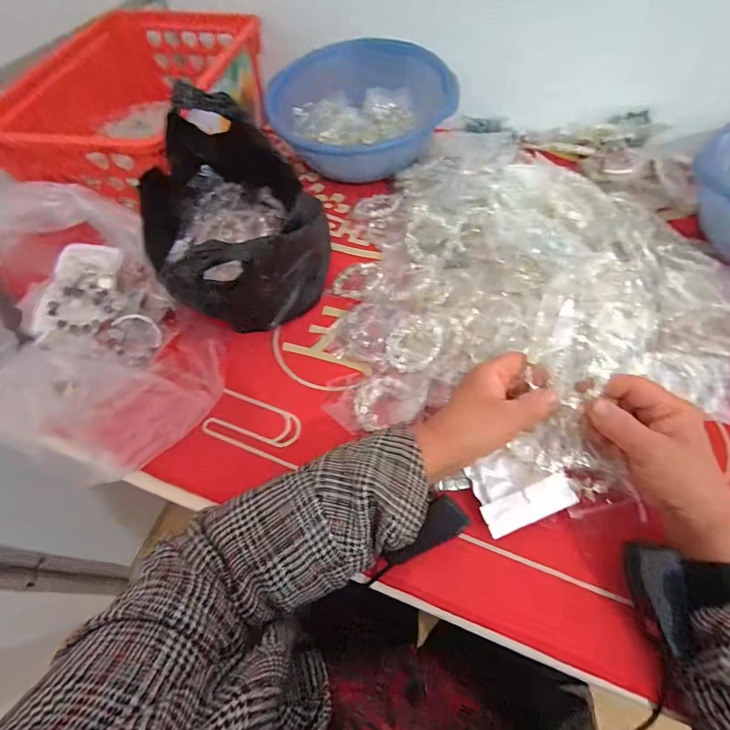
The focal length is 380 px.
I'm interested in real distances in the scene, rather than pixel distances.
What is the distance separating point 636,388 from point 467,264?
0.23 metres

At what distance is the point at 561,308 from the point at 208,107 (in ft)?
1.19

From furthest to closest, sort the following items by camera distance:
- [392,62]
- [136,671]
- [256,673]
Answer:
[392,62]
[256,673]
[136,671]

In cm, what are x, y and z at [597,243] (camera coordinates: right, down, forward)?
(25.0, -13.1, 40.9)

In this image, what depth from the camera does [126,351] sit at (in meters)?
0.41

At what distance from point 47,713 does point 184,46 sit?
0.78 meters

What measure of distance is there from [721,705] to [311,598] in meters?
0.26

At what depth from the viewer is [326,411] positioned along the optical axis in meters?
0.40

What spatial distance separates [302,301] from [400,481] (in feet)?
0.83

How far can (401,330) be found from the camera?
1.325 feet

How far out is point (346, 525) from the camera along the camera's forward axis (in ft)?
0.89

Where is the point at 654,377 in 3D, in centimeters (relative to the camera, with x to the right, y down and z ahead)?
(29.0, 1.2, 38.1)

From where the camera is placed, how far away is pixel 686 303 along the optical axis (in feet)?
1.29

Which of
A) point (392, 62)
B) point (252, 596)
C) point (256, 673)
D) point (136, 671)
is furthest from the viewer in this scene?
point (392, 62)

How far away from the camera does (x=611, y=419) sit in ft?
0.96

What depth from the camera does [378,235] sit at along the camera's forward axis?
20.31 inches

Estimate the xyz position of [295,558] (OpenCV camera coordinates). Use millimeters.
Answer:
(-49, 136, 267)

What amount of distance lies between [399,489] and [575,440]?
169mm

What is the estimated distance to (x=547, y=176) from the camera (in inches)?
19.64

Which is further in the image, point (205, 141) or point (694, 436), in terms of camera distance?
point (205, 141)

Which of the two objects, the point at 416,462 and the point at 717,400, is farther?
the point at 717,400

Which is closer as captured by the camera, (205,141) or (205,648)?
(205,648)

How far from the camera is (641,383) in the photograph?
289mm
